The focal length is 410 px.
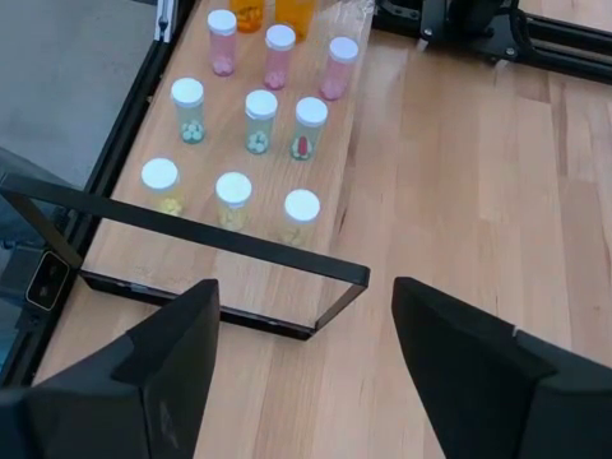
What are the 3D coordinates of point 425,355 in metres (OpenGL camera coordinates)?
(0.027, -0.028, -0.096)

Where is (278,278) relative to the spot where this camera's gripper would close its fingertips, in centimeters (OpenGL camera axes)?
(-2.6, -2.4, -24.1)

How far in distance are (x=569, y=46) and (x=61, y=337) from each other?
719 millimetres

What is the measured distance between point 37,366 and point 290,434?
22.5 centimetres

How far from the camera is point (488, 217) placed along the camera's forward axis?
0.465 m

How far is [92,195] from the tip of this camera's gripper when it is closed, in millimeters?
157

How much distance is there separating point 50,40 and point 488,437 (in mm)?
1880

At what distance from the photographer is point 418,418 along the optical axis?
0.370 meters

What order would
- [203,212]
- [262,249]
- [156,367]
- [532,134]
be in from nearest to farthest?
[156,367] → [262,249] → [203,212] → [532,134]

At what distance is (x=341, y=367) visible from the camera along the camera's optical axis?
376 millimetres

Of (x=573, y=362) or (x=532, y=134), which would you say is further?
(x=532, y=134)

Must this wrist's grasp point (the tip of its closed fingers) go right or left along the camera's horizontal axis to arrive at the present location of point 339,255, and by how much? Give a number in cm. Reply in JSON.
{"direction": "right", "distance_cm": 3.1}

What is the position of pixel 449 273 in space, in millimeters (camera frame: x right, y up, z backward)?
(144, -44, -431)

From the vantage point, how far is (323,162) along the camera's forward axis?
405 millimetres

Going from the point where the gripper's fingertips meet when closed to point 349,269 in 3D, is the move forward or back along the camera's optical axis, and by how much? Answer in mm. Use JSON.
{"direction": "forward", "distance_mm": 109}

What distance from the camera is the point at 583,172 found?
51.1cm

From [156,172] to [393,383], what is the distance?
0.897 feet

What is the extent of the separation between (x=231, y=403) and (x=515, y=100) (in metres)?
0.495

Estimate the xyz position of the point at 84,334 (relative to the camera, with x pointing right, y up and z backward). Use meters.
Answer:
(-0.196, -0.093, -0.351)

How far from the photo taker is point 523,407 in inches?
2.61

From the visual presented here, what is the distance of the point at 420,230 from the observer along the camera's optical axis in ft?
1.462

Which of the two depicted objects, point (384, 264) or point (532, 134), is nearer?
point (384, 264)

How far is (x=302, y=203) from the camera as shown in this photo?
313mm

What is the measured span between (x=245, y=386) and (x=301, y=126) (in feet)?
0.753

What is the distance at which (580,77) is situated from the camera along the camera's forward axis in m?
0.577

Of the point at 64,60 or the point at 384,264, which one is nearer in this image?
the point at 384,264

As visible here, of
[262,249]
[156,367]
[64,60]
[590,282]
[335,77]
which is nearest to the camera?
[156,367]
